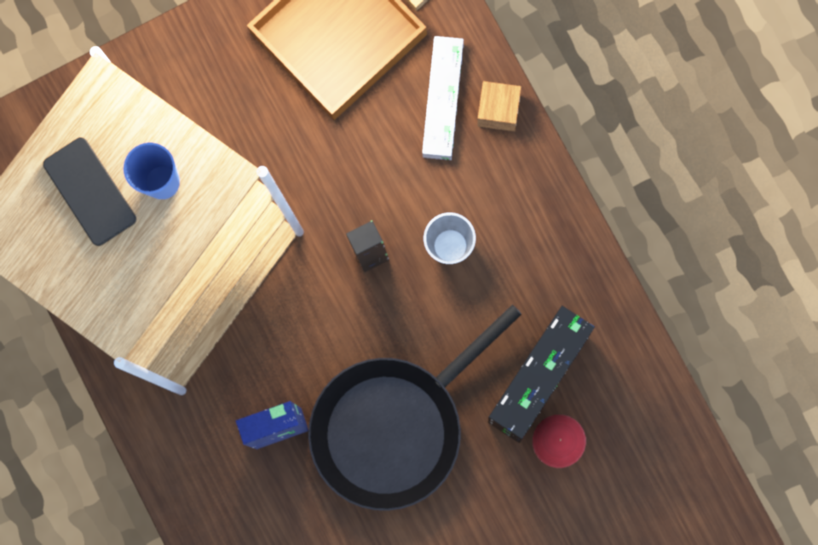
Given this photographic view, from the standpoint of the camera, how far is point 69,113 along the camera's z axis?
250.4 cm

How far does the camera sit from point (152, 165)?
2.47 m

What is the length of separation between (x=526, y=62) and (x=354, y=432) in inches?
45.02

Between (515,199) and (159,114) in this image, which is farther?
(515,199)

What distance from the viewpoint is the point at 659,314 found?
3721mm

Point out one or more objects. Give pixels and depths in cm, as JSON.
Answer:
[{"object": "cup", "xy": [449, 238], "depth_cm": 298.5}]

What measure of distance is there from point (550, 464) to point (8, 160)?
1015 mm

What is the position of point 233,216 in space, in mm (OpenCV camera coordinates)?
(-251, -80, 2650)

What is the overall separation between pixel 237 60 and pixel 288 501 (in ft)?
2.38

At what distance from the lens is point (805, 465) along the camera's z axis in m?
3.67

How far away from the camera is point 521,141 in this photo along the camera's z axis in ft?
9.86

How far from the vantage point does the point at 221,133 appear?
3.03 meters

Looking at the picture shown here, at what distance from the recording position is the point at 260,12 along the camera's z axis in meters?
3.05

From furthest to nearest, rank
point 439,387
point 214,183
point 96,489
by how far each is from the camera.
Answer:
point 96,489 > point 439,387 > point 214,183

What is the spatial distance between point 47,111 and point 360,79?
0.52 meters

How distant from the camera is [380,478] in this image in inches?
115.62

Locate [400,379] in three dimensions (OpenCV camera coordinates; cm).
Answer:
(-1.4, 17.1, 295.7)

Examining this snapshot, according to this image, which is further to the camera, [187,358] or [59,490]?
[59,490]
